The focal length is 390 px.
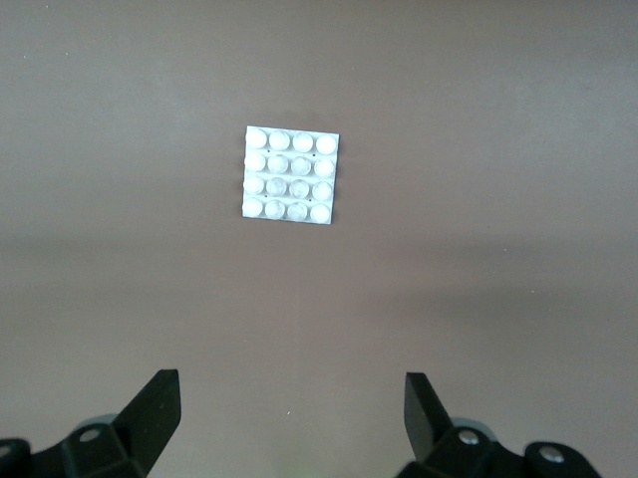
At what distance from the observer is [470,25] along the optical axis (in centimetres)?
50.1

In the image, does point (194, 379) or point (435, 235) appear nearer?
point (435, 235)

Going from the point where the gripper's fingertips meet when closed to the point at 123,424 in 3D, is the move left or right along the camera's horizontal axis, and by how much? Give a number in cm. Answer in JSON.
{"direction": "left", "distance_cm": 4.9}

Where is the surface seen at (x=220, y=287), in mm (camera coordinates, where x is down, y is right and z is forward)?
(71, -153, 585)

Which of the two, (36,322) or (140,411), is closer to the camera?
(140,411)

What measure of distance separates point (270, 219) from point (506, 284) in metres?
0.36

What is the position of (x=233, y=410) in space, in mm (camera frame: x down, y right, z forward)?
(278, -143, 626)

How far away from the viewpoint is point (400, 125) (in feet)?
1.74

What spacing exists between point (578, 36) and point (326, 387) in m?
0.61

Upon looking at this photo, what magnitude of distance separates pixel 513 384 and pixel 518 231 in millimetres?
245

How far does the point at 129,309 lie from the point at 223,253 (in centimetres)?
17.8

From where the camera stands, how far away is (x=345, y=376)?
0.61m

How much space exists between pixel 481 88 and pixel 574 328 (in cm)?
38.3

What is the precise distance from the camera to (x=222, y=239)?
0.57m

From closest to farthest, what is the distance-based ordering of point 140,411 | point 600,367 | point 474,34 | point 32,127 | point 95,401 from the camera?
point 140,411 → point 474,34 → point 32,127 → point 600,367 → point 95,401

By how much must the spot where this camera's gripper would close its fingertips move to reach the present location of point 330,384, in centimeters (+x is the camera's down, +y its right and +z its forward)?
(17.0, 2.5, 44.7)

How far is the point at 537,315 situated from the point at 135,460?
1.974 feet

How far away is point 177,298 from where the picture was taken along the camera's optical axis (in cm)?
59.0

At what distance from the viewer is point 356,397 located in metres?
0.61

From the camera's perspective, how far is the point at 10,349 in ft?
2.02

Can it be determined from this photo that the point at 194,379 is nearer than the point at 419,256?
No

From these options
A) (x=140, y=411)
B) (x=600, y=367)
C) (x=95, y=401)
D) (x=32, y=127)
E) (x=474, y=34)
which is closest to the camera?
(x=140, y=411)

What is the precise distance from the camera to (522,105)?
518 millimetres

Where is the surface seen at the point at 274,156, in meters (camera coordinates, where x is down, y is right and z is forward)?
(-0.115, -0.064, 0.529)

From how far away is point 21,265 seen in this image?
0.59m

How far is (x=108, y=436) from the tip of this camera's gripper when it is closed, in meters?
0.07

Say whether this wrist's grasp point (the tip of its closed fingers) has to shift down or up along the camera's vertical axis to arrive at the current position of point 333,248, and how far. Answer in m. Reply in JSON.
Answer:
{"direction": "up", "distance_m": 0.048}
